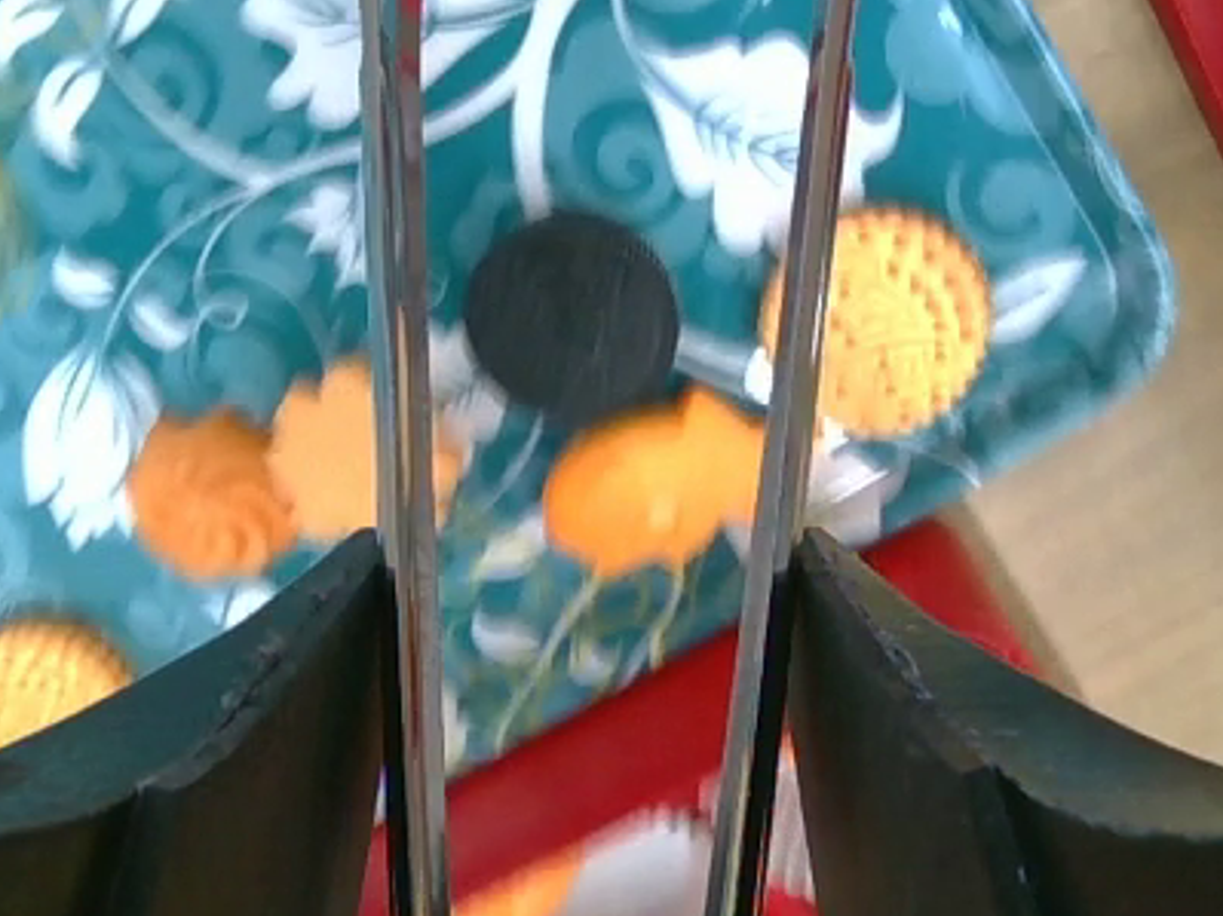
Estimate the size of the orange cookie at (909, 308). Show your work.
Physical size: about 4.6 cm
Endpoints: (896, 433), (919, 214)
Apparent size = sqrt((919 - 896)^2 + (433 - 214)^2) = 220 px
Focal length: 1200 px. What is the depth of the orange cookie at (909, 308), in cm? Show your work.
Depth = focal length * physical size / apparent size = 1200 * 4.6 / 220 = 25.1 cm
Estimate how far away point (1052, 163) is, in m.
0.246
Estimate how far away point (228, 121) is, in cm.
25.7
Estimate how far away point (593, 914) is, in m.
0.298
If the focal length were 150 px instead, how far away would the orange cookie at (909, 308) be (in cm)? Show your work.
Depth = focal length * physical size / apparent size = 150 * 4.6 / 220 = 3.1 cm
